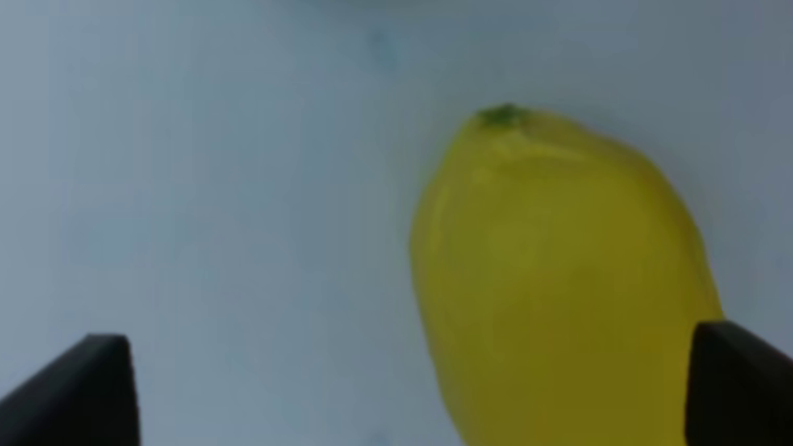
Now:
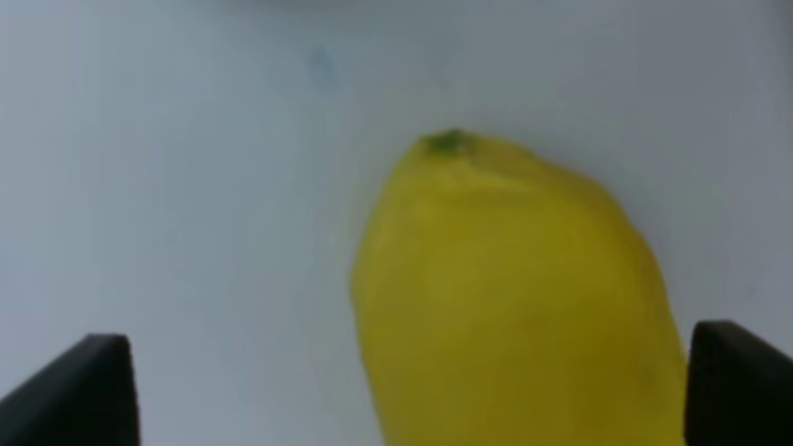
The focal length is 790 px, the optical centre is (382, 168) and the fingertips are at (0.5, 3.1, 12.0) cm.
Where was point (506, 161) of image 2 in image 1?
[556, 132]
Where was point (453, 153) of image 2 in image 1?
[508, 124]
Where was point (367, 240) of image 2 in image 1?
[423, 209]
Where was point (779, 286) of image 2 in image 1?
out of view
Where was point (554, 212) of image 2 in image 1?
[601, 177]
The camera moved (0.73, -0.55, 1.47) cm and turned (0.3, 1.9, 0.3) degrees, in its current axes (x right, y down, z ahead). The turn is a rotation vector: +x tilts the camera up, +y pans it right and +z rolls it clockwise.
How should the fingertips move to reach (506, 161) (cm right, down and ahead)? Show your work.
Match in image 1: (556, 132)
Lens distortion: small, but the parallax is too slight for a reliable depth
Depth ≈ 17.4 cm
Right of the camera = (x - centre x) * depth / focal length = (506 - 382) * 17.4 / 790 = 2.7 cm
Down from the camera = (y - centre y) * depth / focal length = (161 - 168) * 17.4 / 790 = -0.2 cm
Offset = (right, down, depth) - fingertips = (2.7, -0.2, 17.4) - (0.5, 3.1, 12.0) = (2.2, -3.3, 5.4) cm
Between the fingers? no
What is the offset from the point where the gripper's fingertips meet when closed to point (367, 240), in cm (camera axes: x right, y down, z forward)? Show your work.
Match in image 1: (423, 209)
Lens distortion: small
Corrected for the turn = (423, 209) rotated by (-0.3, -1.9, -0.3) degrees = (397, 213)
Disparity in x = 397 - 367 = 30 px
Pixels from centre = 397 - 382 = 15 px
Depth = (focal length * move right - pixels from centre * move ahead) / disparity = (790 * 0.73 - 15 * 1.47) / 30 = (576.7 - 22.05) / 30 = 554.65 / 30 = 18.5 cm
Right of the camera = (x - centre x) * depth / focal length = (367 - 382) * 18.5 / 790 = -0.4 cm
Down from the camera = (y - centre y) * depth / focal length = (240 - 168) * 18.5 / 790 = 1.7 cm
Offset = (right, down, depth) - fingertips = (-0.4, 1.7, 18.5) - (0.5, 3.1, 12.0) = (-0.9, -1.4, 6.5) cm
Between the fingers? no
